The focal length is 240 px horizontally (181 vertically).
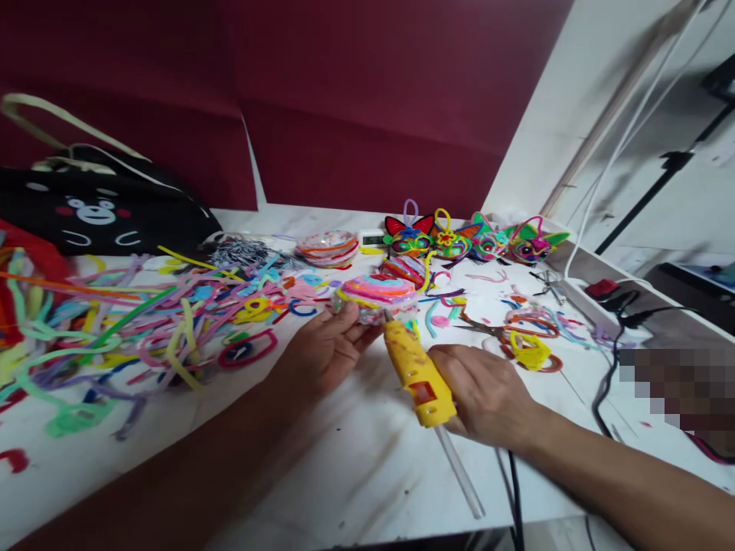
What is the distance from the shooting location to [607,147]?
16.79 inches

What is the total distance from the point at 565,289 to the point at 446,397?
425 millimetres

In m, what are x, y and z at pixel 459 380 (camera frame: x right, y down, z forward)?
(0.072, 0.107, 0.172)

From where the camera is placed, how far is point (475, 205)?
23.35 inches

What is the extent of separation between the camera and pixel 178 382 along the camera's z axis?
11.07 inches

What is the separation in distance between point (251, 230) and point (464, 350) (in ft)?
1.96

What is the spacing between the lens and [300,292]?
40.6 cm

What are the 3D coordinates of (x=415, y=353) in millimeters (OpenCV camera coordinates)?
(40, 84, 188)

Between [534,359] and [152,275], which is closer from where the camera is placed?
[534,359]

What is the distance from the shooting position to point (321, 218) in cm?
57.1

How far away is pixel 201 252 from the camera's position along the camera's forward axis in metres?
0.53

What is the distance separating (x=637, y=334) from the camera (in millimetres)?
289

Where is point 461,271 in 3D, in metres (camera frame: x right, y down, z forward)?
(0.208, -0.011, 0.496)

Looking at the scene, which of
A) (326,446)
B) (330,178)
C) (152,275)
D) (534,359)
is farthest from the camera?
(330,178)

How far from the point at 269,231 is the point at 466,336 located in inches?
21.10

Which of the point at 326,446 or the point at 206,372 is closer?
the point at 326,446

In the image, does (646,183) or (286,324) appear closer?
(286,324)

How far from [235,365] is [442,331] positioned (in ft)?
0.87

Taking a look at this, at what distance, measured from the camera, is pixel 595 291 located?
1.181 feet

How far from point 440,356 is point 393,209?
1.958ft

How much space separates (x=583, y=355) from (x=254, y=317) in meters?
0.48

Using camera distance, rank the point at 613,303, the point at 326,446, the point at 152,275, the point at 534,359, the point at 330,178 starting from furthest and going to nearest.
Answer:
the point at 330,178, the point at 152,275, the point at 613,303, the point at 534,359, the point at 326,446

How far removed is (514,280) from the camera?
460mm
